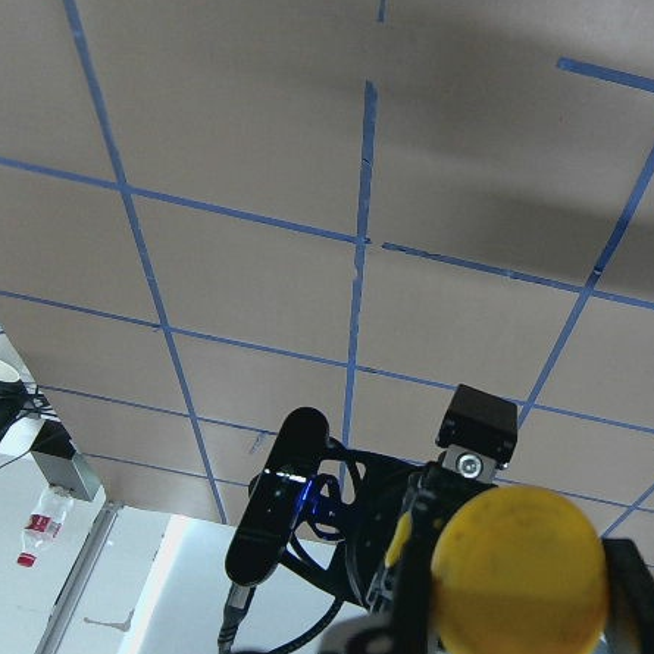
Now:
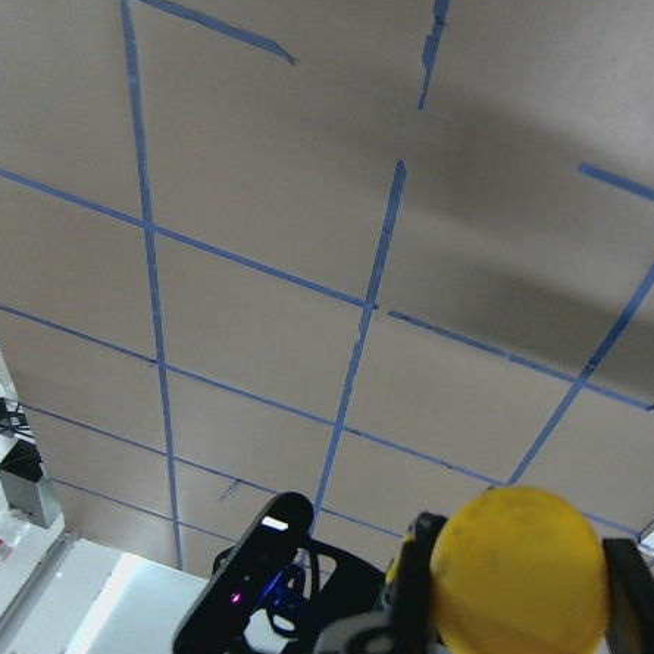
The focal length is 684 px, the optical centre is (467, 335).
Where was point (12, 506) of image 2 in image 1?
[52, 484]
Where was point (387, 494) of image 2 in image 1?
[410, 427]
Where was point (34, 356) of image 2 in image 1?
[40, 337]
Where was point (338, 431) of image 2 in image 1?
[352, 371]
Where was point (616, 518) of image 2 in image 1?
[639, 420]
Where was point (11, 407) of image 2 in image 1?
[30, 390]
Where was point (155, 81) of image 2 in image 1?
[99, 32]
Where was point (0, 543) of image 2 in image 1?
[48, 520]
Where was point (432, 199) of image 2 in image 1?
[408, 119]
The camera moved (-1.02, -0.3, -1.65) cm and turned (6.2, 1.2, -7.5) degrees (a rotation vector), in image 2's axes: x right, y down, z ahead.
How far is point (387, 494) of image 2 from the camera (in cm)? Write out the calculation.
Same point in image 1: (410, 427)
Lens distortion: small
Corrected for the turn = (410, 427) rotated by (-6.2, -1.2, 7.5) degrees = (378, 494)
Parallax in x = 378 - 387 = -9 px, too small to triangulate
Depth by eye ≈ 100.1 cm
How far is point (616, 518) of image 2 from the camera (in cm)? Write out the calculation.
Same point in image 1: (639, 420)
Lens distortion: small
Corrected for the turn = (639, 420) rotated by (-6.2, -1.2, 7.5) degrees = (610, 517)
Parallax in x = 610 - 616 = -6 px, too small to triangulate
Depth by eye ≈ 91.4 cm
